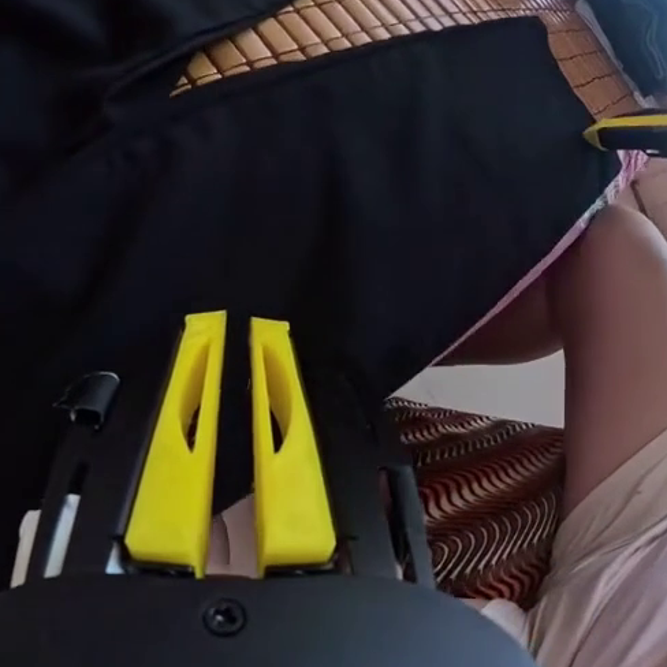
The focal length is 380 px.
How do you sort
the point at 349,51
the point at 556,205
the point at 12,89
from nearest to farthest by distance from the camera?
the point at 12,89, the point at 349,51, the point at 556,205

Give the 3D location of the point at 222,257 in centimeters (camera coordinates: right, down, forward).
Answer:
(-7.5, -5.2, 25.2)

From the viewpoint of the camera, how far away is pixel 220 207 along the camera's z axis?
0.252 m

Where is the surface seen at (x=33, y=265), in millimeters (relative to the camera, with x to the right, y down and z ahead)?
(-188, -42, 191)

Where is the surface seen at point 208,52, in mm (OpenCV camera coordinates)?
(-94, -240, 262)

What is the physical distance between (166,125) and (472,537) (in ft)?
1.535

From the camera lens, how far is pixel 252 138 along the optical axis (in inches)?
10.30

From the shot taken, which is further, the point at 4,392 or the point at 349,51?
the point at 349,51

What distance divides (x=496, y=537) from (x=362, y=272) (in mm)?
314

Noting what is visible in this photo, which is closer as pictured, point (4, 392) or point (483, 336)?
point (4, 392)

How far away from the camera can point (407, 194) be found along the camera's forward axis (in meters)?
0.314

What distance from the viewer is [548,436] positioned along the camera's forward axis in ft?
1.869

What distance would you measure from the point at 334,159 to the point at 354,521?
0.910 feet

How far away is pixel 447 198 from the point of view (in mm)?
330

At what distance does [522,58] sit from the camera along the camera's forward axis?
1.313 feet

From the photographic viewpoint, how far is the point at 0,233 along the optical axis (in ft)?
0.588

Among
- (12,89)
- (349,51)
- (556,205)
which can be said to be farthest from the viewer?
(556,205)

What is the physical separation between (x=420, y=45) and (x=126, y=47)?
0.285m

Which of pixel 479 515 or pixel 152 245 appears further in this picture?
pixel 479 515

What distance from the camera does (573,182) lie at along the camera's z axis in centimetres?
41.4

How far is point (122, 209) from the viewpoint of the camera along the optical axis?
22.3cm

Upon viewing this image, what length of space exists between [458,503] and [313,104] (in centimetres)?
43.5

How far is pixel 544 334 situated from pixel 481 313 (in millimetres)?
290
